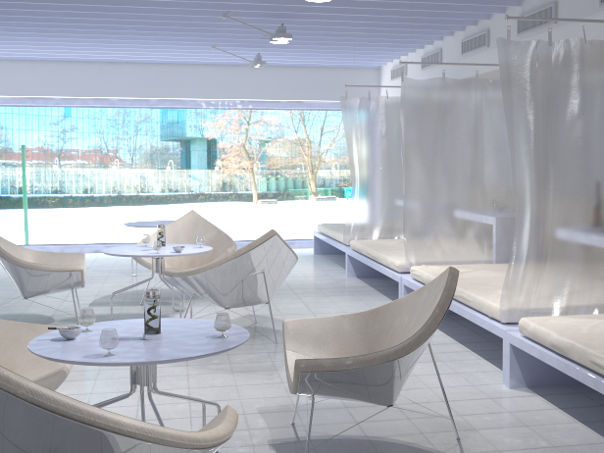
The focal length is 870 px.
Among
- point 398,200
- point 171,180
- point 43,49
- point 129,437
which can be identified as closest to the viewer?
point 129,437

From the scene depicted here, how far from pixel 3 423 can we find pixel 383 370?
1.60 metres

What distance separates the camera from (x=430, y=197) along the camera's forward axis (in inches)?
268

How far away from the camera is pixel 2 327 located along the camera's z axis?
4.01m

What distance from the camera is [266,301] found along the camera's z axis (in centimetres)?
612

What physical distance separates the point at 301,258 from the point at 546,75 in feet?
21.1

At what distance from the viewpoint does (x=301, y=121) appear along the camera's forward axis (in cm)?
1341

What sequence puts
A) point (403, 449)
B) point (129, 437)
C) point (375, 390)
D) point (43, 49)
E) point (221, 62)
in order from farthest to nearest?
point (221, 62) → point (43, 49) → point (403, 449) → point (375, 390) → point (129, 437)

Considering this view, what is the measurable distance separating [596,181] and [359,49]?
562cm

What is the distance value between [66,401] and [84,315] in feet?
4.84

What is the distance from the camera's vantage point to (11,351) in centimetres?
394

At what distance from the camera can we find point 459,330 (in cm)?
614

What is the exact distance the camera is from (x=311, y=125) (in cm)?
1344

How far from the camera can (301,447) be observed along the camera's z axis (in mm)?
3730

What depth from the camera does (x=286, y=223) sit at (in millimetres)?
13506

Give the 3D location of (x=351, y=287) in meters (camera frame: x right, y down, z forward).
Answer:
(0.47, 0.58, 8.26)

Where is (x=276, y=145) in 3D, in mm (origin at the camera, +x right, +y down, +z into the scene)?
(-379, -1245, 13390)

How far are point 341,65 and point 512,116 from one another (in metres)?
7.23

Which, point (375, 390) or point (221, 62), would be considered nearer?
point (375, 390)

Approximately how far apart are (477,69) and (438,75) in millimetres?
1188

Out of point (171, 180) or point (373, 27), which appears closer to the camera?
point (373, 27)

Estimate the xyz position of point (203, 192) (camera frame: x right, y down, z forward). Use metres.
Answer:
(-1.48, -0.52, 13.28)

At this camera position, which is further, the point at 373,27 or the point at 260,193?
the point at 260,193
